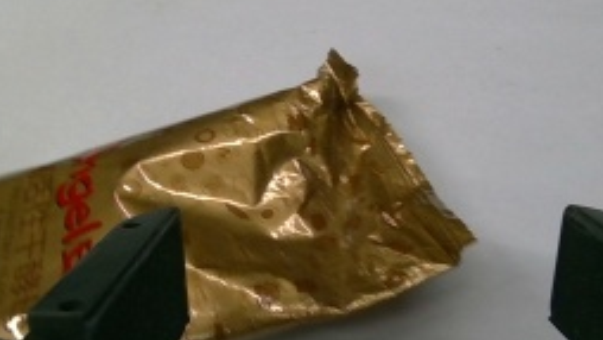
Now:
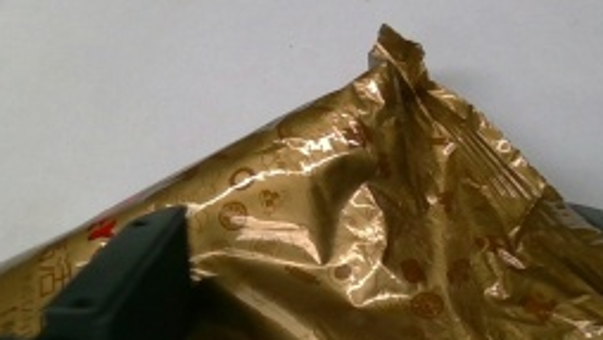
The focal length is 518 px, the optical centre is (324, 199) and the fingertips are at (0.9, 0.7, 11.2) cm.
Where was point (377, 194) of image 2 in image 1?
[304, 166]
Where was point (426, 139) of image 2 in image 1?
[348, 137]
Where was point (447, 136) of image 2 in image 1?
[364, 138]
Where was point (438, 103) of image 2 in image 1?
[361, 112]
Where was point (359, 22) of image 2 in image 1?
[305, 47]
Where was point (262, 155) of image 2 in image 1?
[223, 123]
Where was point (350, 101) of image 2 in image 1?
[296, 97]
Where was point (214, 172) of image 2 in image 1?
[184, 130]
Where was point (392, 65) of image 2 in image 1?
[333, 79]
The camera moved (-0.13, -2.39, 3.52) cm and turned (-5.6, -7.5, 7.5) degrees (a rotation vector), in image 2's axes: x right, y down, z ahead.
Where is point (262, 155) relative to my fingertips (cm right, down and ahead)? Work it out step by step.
Match in image 1: (223, 123)
Lens distortion: small
Without the rotation = (223, 123) rotated by (5.6, 7.5, -7.5) degrees = (278, 82)
Disparity in y = 82 - 155 = -73 px
Pixels from centre = 82 - 199 = -117 px
Depth = (focal length × move down - pixels from centre × move ahead) / disparity = (518 × (-2.39) - (-117) × 3.52) / (-73) = (-1238.02 - (-411.84)) / (-73) = -826.18 / (-73) = 11.3 cm
Right of the camera = (x - centre x) × depth / focal length = (262 - 324) × 11.3 / 518 = -1.4 cm
Down from the camera = (y - centre y) × depth / focal length = (155 - 199) × 11.3 / 518 = -1.0 cm
From the fingertips = (right, down, depth) - fingertips = (-1.4, -1.0, 11.3) - (0.9, 0.7, 11.2) = (-2.3, -1.7, 0.1) cm
If I closed now, would that point be between the fingertips? maybe
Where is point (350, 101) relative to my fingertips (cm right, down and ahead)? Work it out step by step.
Match in image 1: (296, 97)
Lens distortion: small
Without the rotation = (296, 97) rotated by (5.6, 7.5, -7.5) degrees = (347, 44)
Disparity in y = 44 - 101 = -57 px
Pixels from centre = 44 - 199 = -155 px
Depth = (focal length × move down - pixels from centre × move ahead) / disparity = (518 × (-2.39) - (-155) × 3.52) / (-57) = (-1238.02 - (-545.6)) / (-57) = -692.42 / (-57) = 12.1 cm
Right of the camera = (x - centre x) × depth / focal length = (350 - 324) × 12.1 / 518 = 0.6 cm
Down from the camera = (y - centre y) × depth / focal length = (101 - 199) × 12.1 / 518 = -2.3 cm
From the fingertips = (right, down, depth) - fingertips = (0.6, -2.3, 12.1) - (0.9, 0.7, 11.2) = (-0.3, -3.0, 0.9) cm
If I closed now, would that point be between the fingertips? no
